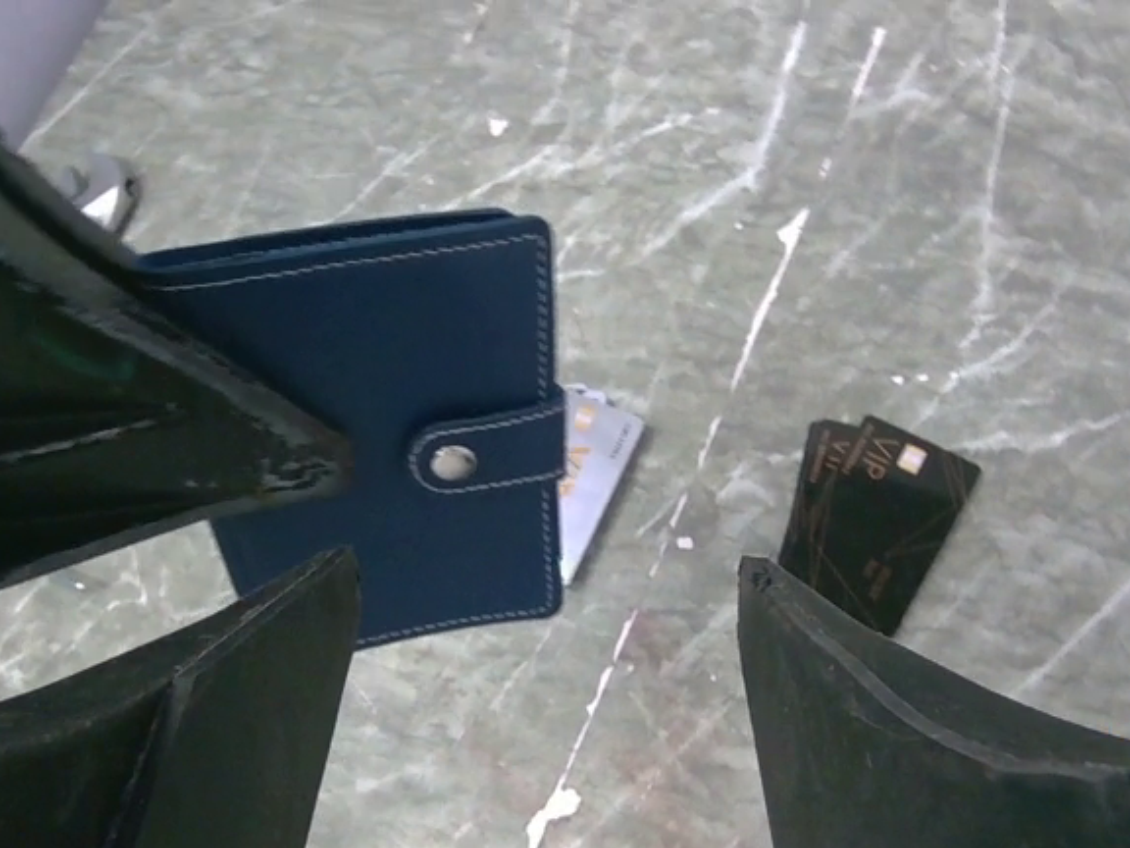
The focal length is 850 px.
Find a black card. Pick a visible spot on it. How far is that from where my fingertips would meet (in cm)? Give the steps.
Where the fingertips would meet: at (541, 574), depth: about 14.9 cm
Black card: at (885, 485), depth: about 36.9 cm
Forward = object depth - fingertip depth = 36.9 - 14.9 = 22.0 cm
Right of the fingertips: about 14.1 cm
Down from the fingertips: about -1.1 cm
Straight-line distance = sqrt(forward^2 + right^2 + down^2) = sqrt(22.0^2 + 14.1^2 + (-1.1)^2) = 26.2 cm
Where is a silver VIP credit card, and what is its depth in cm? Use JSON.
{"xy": [603, 436], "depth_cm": 40.1}
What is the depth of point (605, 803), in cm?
36.7
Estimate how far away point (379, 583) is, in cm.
20.4
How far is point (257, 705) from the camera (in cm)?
10.5
